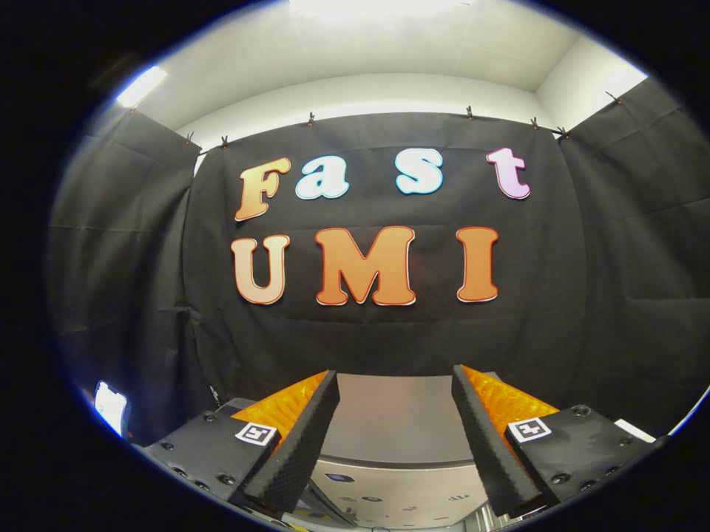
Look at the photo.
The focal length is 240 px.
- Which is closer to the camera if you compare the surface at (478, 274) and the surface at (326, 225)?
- The surface at (478, 274)
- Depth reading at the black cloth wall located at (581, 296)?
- About 70.6 centimeters
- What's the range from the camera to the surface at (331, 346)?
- About 98.1 centimeters
